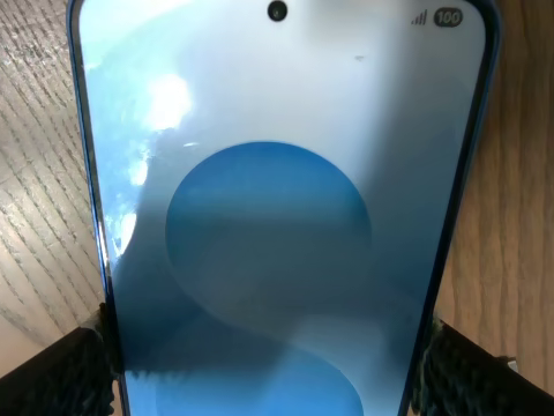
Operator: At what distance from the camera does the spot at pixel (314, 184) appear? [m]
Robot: That's 0.079 meters.
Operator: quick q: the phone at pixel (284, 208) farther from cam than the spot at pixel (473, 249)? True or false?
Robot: False.
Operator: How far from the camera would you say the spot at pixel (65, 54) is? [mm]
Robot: Looks like 136 millimeters.
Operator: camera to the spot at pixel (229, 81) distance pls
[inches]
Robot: Roughly 2.9 inches from the viewpoint.
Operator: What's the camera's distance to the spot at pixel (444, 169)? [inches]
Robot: The depth is 3.1 inches.
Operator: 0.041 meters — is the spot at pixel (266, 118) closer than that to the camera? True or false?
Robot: False.
